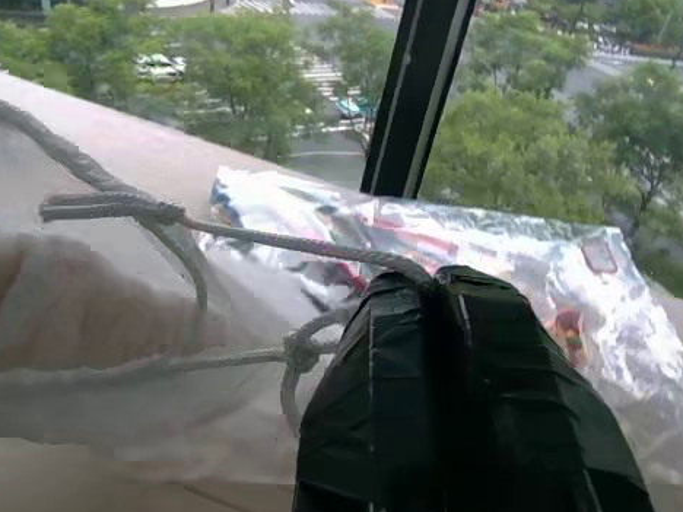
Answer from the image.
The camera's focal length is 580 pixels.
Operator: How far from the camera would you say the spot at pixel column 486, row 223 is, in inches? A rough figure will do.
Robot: 20 inches
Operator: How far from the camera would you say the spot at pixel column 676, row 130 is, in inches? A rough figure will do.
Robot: 35 inches
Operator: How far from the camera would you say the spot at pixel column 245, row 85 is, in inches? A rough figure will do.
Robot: 46 inches
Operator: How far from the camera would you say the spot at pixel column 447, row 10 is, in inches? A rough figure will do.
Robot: 27 inches
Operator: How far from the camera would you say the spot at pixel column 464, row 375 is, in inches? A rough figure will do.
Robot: 3 inches
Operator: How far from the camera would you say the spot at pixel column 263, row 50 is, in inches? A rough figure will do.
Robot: 44 inches
